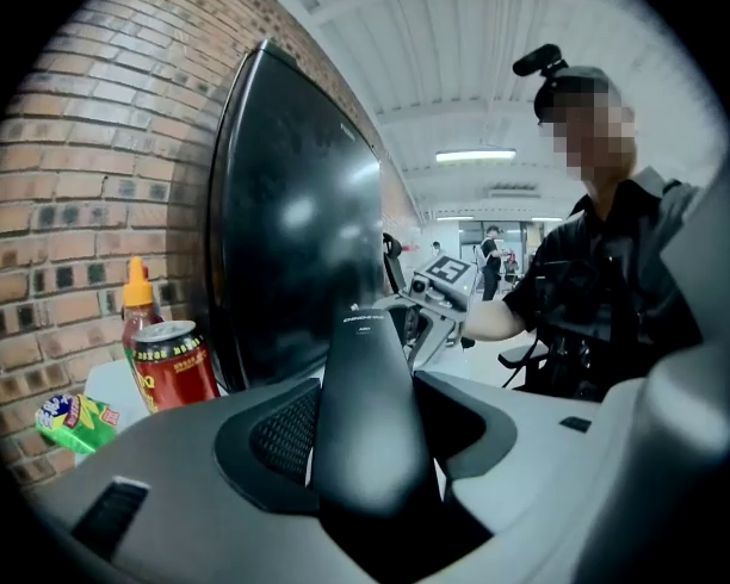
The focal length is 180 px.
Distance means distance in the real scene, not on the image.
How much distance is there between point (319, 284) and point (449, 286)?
0.592 feet

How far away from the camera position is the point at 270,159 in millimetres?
160

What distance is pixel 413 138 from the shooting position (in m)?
2.234

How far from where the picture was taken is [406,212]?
3.279 m

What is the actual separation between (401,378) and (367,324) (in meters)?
0.042

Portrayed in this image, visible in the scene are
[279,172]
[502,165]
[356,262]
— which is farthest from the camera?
[502,165]

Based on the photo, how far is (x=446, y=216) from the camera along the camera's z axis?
13.481 ft

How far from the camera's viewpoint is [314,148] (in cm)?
21.7

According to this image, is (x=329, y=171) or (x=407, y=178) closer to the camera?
(x=329, y=171)

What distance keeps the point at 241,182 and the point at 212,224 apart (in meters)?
0.049

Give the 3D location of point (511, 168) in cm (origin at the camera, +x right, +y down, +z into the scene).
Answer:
(286.8, -242.3, 252.4)

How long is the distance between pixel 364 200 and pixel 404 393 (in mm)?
392

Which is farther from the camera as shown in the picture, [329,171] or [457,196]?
[457,196]

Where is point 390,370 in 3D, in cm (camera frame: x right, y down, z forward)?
(1.4, 4.1, 9.0)

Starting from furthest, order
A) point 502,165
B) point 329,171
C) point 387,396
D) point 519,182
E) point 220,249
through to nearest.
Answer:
point 519,182, point 502,165, point 329,171, point 220,249, point 387,396

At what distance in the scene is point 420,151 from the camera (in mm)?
2583

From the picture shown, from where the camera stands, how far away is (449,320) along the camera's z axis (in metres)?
0.215

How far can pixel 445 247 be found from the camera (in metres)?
4.349

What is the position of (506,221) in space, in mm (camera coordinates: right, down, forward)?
(3680, -1847, 3799)

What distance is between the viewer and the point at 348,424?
0.065 m

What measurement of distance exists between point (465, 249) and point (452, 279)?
475.2 cm

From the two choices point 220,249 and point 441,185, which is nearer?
point 220,249

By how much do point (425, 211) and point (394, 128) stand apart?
252.5 cm
